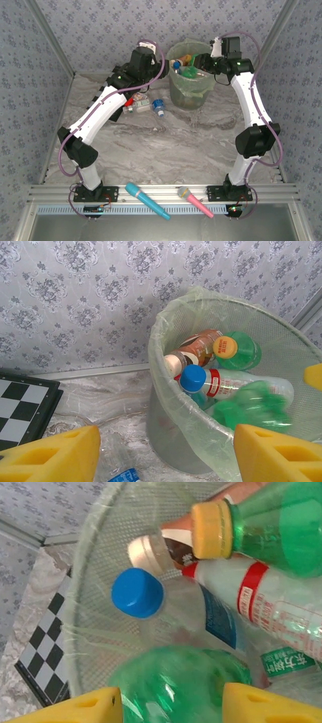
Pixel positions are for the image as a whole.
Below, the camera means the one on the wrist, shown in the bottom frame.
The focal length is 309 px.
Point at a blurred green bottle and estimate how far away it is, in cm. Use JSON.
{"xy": [176, 708], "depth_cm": 13.8}
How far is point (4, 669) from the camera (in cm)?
72.4
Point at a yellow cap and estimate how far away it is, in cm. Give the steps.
Position in the image: (212, 530)
Opposite edges: (211, 501), (213, 557)
Size in the image = √((213 − 211)² + (557 − 501)²) = 56 px
Real size ≈ 2.9 cm
Depth = focal length × real size / size in the image = 309 × 2.9 / 56 = 16.0 cm
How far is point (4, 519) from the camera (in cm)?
78.7
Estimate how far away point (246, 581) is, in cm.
20.7
